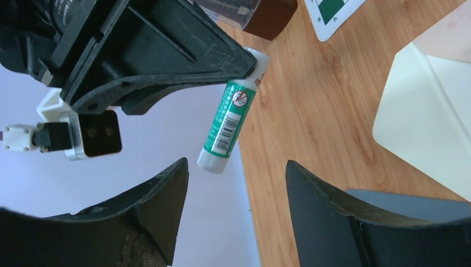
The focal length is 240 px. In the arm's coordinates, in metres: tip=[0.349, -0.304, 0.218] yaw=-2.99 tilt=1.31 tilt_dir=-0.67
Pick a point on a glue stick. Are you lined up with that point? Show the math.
Glue stick: pixel (241, 88)
Where the gripper would land if lowered vertically: (430, 149)
Gap right in the picture ≈ -0.001 m
Gap up in the picture ≈ 0.046 m
Picture right, in the arm's axes = (cos(yaw), sin(yaw)) = (cos(-2.99), sin(-2.99)) = (-0.989, -0.151)
Picture up, in the arm's axes = (-sin(yaw), cos(yaw)) = (0.151, -0.989)
Move = gap right · picture right + gap up · picture up = -0.001 · (-0.989, -0.151) + 0.046 · (0.151, -0.989) = (0.008, -0.045) m
New position = tip + move = (0.349, -0.304) + (0.008, -0.045) = (0.357, -0.349) m
Length of the move = √(0.008² + (-0.045)²) = 0.046 m
Lined up (within 0.02 m)? 0.046 ≥ 0.02, so no
